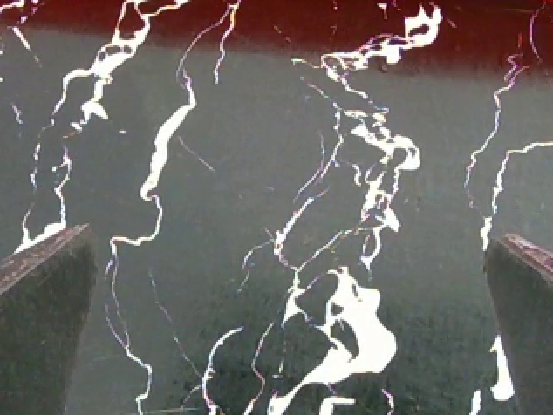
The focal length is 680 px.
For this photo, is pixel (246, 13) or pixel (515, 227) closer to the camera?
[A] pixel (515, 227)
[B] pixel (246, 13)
A
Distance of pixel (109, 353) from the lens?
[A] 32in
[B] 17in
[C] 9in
C
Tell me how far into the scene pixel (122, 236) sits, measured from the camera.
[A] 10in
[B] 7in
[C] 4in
A
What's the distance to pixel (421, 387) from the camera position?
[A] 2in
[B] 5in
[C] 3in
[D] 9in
D
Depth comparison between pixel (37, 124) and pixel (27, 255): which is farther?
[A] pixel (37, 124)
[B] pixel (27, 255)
A
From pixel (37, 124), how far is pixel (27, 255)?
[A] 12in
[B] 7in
B
